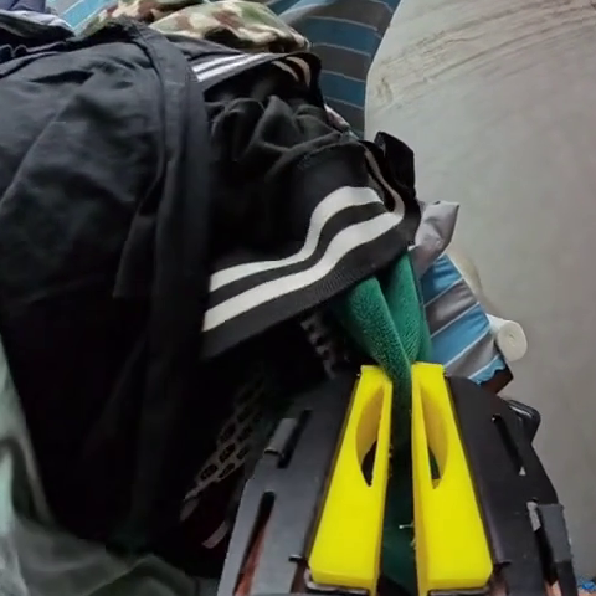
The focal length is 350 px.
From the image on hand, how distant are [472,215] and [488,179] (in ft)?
0.59

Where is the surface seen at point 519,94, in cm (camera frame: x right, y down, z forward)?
(90.7, -98.0, 124.7)

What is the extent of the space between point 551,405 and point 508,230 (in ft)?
2.88

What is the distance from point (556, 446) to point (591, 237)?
3.564 ft

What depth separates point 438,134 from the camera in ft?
4.23

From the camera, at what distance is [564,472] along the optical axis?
1.31m

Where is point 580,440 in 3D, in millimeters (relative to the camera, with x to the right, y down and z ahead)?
(1452, 702, 1295)

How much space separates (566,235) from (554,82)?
30.65 inches

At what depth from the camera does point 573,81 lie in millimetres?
1215

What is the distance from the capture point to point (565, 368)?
4.268 feet

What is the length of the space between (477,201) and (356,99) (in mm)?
704

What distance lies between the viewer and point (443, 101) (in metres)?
1.28

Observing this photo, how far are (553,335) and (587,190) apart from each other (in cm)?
74.6

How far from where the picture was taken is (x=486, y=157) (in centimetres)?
128.4

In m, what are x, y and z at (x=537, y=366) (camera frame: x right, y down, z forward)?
(1.084, 0.285, 1.315)

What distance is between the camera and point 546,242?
1289 mm

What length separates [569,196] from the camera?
1264 mm

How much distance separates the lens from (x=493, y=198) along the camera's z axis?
1.29m
